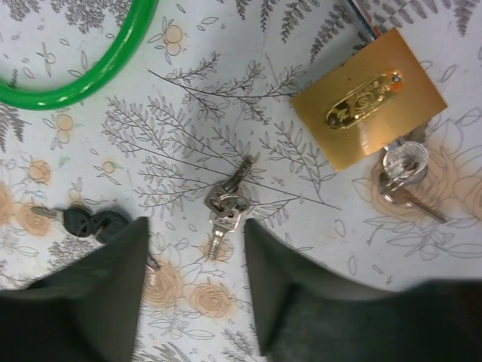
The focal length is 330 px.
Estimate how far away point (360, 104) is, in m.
0.15
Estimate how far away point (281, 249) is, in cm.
10.3
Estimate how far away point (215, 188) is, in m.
0.20
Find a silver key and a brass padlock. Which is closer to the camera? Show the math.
Silver key: at (224, 224), depth ≈ 20.6 cm
Brass padlock: at (375, 98), depth ≈ 15.1 cm
Depths: 15.1 < 20.6
Closer to the camera: brass padlock
